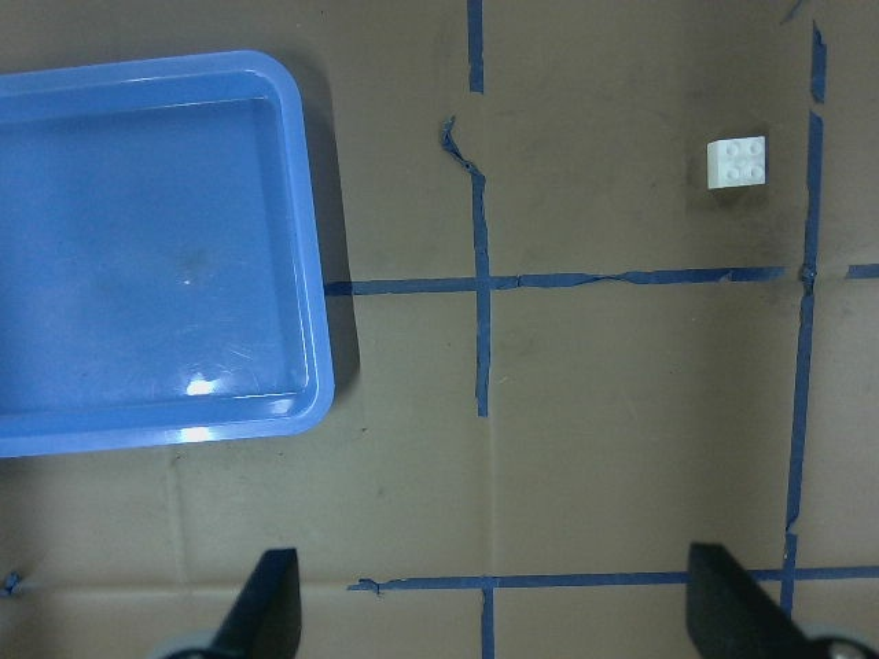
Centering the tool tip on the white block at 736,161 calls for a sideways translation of 18.7 cm to the right.
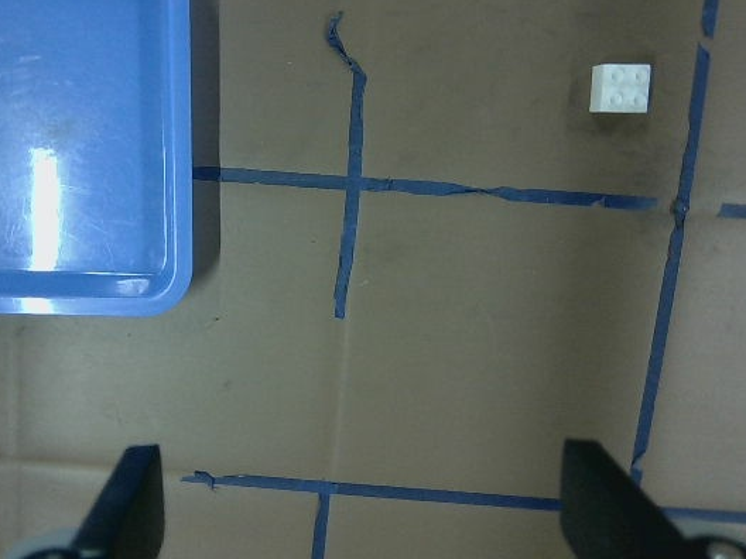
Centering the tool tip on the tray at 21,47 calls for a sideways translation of 21.7 cm to the left.
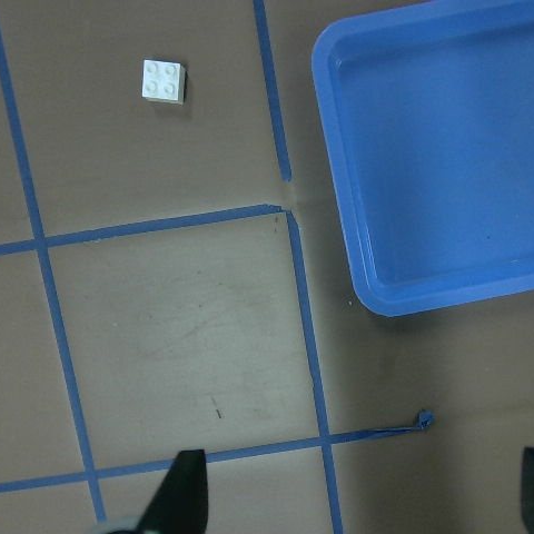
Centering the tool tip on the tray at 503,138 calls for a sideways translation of 15.2 cm to the right.
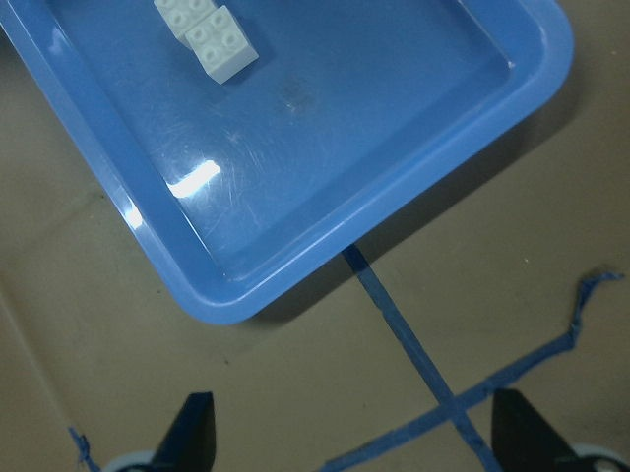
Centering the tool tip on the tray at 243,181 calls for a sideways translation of 6.1 cm to the left.
